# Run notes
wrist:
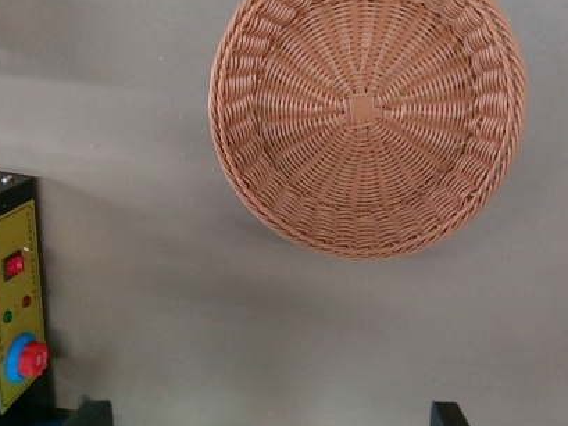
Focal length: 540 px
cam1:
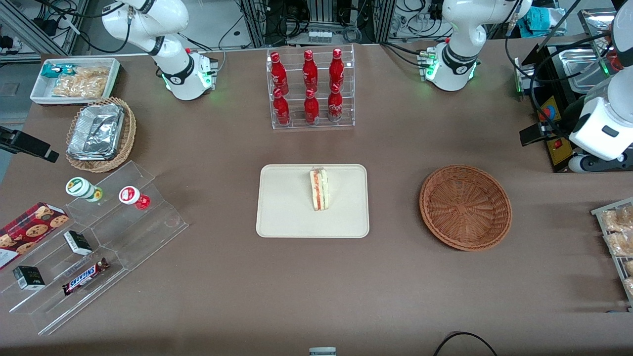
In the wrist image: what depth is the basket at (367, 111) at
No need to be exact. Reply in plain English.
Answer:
Its depth is about 54 centimeters.
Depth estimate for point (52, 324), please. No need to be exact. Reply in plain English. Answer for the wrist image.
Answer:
Somewhere near 70 centimeters.
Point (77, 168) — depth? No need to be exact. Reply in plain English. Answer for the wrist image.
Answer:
62 centimeters or so.
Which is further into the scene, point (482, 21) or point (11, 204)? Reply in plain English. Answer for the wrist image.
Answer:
Point (11, 204) is farther.
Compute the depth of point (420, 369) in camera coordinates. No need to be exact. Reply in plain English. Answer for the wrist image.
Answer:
Somewhere near 64 centimeters.
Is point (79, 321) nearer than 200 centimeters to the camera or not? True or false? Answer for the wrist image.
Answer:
True.
